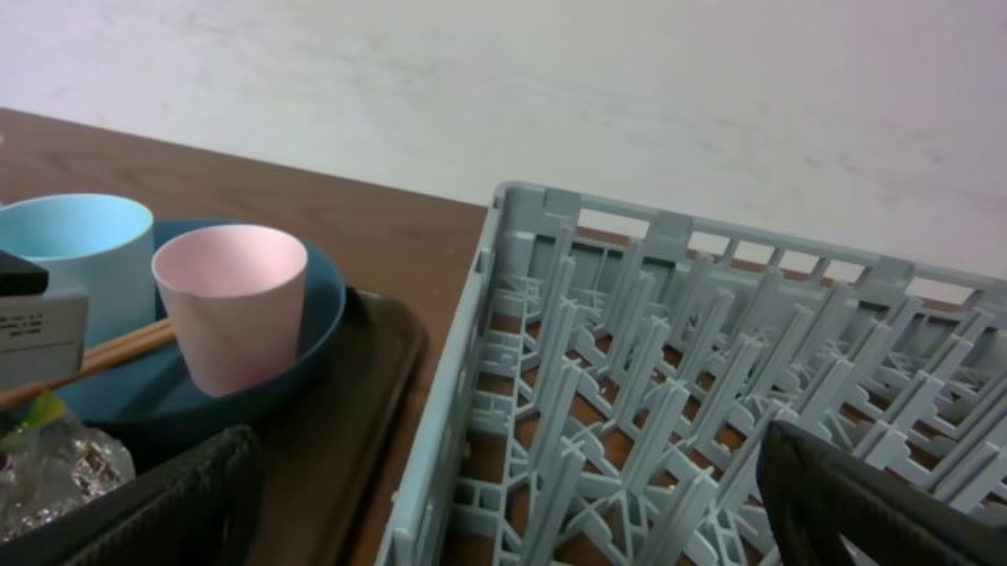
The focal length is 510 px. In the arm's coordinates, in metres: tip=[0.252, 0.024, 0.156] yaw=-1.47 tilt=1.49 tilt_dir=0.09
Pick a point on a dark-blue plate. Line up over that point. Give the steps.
Dark-blue plate: pixel (142, 401)
Where the gripper would land: below the picture
Offset right in the picture ≈ -0.181 m
Offset up in the picture ≈ 0.147 m
Picture right, in the arm's axes = (cos(yaw), sin(yaw)) = (cos(-1.47), sin(-1.47)) = (0.101, -0.995)
Picture up, in the arm's axes = (-sin(yaw), cos(yaw)) = (0.995, 0.101)
Move = offset right × picture right + offset up × picture up = -0.181 × (0.101, -0.995) + 0.147 × (0.995, 0.101) = (0.128, 0.195) m
Goal = tip + move = (0.252, 0.024) + (0.128, 0.195) = (0.380, 0.219) m
Length of the move = √(0.128² + 0.195²) = 0.233 m
Lined up already (within 0.02 m)? 0.233 ≥ 0.02, so no
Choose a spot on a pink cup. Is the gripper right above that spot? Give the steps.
Pink cup: pixel (228, 268)
Where the gripper would land: below the picture
Offset right in the picture ≈ -0.152 m
Offset up in the picture ≈ 0.200 m
Picture right, in the arm's axes = (cos(yaw), sin(yaw)) = (cos(-1.47), sin(-1.47)) = (0.101, -0.995)
Picture up, in the arm's axes = (-sin(yaw), cos(yaw)) = (0.995, 0.101)
Move = offset right × picture right + offset up × picture up = -0.152 × (0.101, -0.995) + 0.200 × (0.995, 0.101) = (0.184, 0.171) m
Goal = tip + move = (0.252, 0.024) + (0.184, 0.171) = (0.436, 0.195) m
Length of the move = √(0.184² + 0.171²) = 0.251 m
Lined up (within 0.02 m)? 0.251 ≥ 0.02, so no
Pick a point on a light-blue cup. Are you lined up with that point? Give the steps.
Light-blue cup: pixel (82, 235)
Where the gripper would land: below the picture
Offset right in the picture ≈ -0.238 m
Offset up in the picture ≈ 0.204 m
Picture right, in the arm's axes = (cos(yaw), sin(yaw)) = (cos(-1.47), sin(-1.47)) = (0.101, -0.995)
Picture up, in the arm's axes = (-sin(yaw), cos(yaw)) = (0.995, 0.101)
Move = offset right × picture right + offset up × picture up = -0.238 × (0.101, -0.995) + 0.204 × (0.995, 0.101) = (0.179, 0.257) m
Goal = tip + move = (0.252, 0.024) + (0.179, 0.257) = (0.431, 0.281) m
Length of the move = √(0.179² + 0.257²) = 0.313 m
Lined up (within 0.02 m)? 0.313 ≥ 0.02, so no
